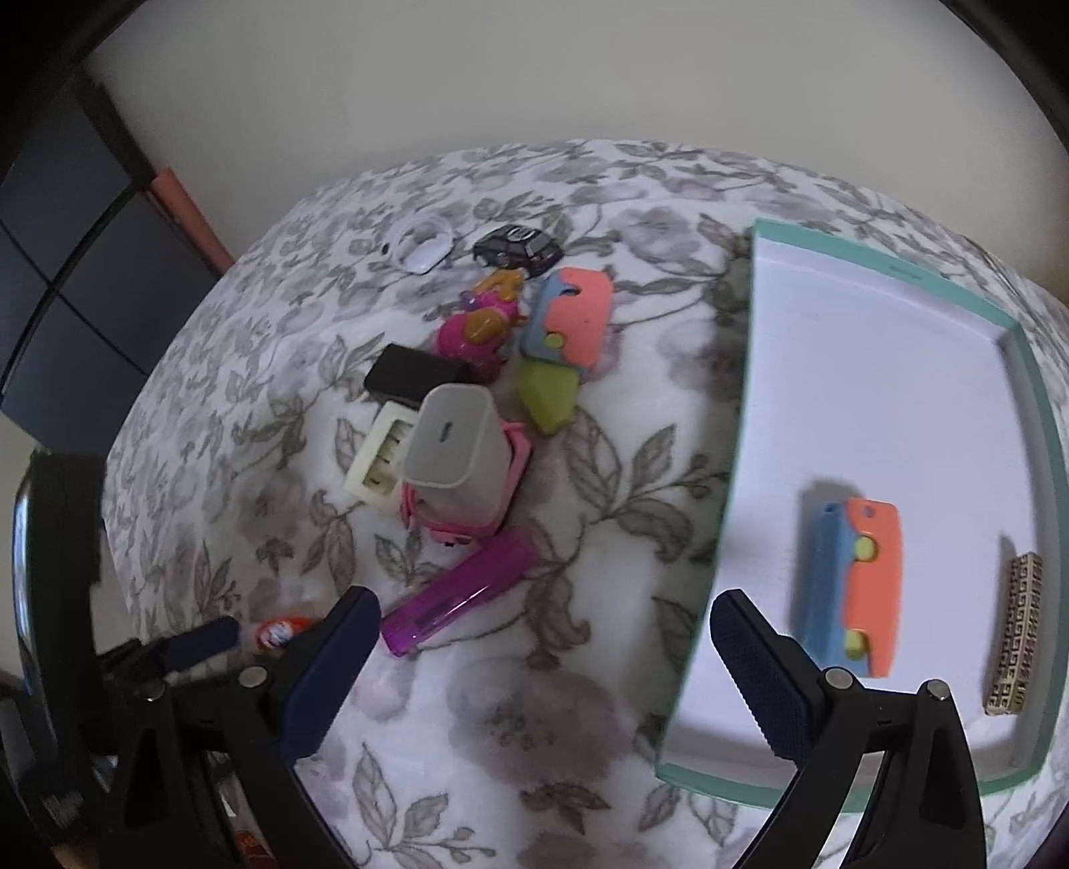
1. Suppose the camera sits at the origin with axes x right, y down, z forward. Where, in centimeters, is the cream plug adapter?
(-7.9, -0.6, 18.7)
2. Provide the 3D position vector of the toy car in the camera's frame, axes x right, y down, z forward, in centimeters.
(-1.6, -14.7, 24.1)
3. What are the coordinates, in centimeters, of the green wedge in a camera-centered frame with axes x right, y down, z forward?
(0.3, -3.5, 19.3)
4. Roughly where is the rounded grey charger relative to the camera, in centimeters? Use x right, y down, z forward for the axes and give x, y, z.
(-3.1, -0.8, 13.9)
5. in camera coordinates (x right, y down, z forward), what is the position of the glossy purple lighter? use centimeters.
(-3.5, 5.4, 16.5)
